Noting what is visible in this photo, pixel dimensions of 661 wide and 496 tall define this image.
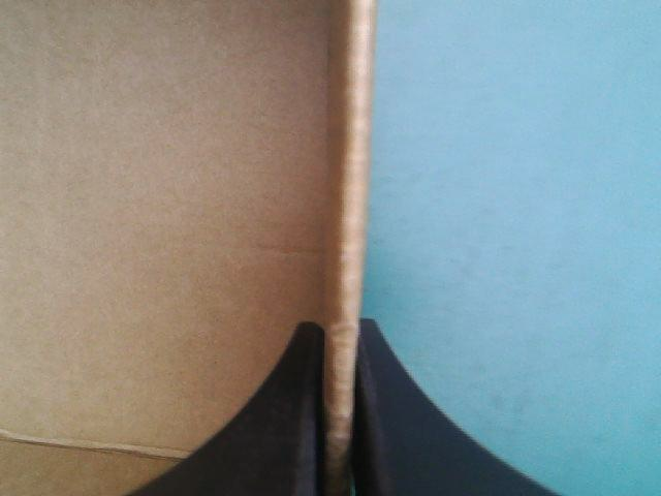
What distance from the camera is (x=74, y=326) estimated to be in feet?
0.695

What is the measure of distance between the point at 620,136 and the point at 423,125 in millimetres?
86

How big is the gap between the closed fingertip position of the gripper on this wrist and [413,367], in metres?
0.113

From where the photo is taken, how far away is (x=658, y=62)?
0.225 m

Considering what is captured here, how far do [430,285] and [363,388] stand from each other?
142 mm

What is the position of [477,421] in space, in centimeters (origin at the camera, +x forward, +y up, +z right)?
(22.6, -8.7, 6.5)

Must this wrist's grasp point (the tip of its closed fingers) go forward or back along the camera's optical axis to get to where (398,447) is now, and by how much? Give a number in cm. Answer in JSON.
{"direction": "back", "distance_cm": 5.2}

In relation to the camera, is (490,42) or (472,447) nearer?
(472,447)

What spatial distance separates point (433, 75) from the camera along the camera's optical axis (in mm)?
224

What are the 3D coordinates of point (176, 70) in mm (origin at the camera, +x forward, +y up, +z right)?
(199, 60, -60)

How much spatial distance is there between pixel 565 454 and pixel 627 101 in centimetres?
15.7

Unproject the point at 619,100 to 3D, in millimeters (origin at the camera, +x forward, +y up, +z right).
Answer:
(225, 54, 127)

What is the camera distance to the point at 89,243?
20.8 centimetres

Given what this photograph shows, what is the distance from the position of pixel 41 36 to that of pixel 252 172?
0.329 feet

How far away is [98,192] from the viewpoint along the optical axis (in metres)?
0.206

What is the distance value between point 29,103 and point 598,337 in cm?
25.9

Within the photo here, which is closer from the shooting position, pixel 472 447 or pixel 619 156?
pixel 472 447

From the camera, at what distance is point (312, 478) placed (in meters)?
0.064

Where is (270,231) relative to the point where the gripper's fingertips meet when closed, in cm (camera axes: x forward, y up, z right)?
(7.7, 2.9, -2.5)

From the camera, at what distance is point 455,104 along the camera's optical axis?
225mm

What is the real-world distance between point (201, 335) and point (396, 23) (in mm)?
156

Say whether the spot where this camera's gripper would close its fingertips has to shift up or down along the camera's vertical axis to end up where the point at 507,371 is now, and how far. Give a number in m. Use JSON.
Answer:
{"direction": "down", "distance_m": 0.033}

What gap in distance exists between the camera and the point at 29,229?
21.1 centimetres

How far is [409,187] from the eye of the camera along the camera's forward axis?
22.5cm

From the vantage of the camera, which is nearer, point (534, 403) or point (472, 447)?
point (472, 447)
